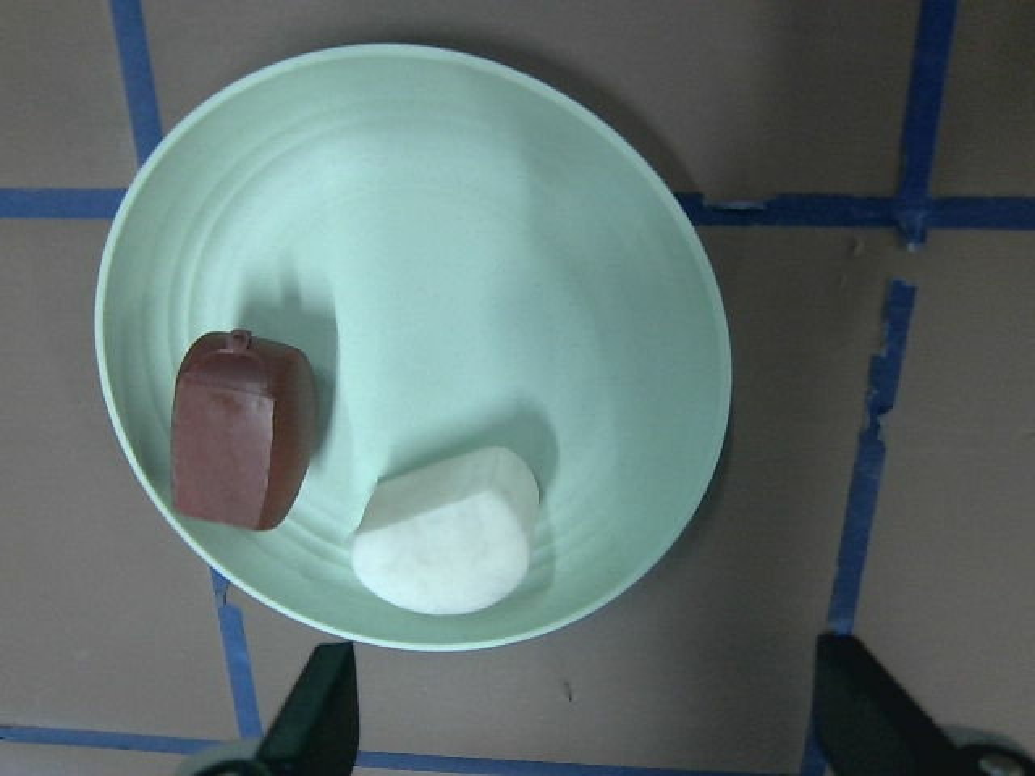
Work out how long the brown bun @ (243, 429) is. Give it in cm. 6.2
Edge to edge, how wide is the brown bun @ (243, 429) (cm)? 4.3
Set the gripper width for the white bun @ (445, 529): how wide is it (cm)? 6.3
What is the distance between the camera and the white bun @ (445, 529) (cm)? 23.2
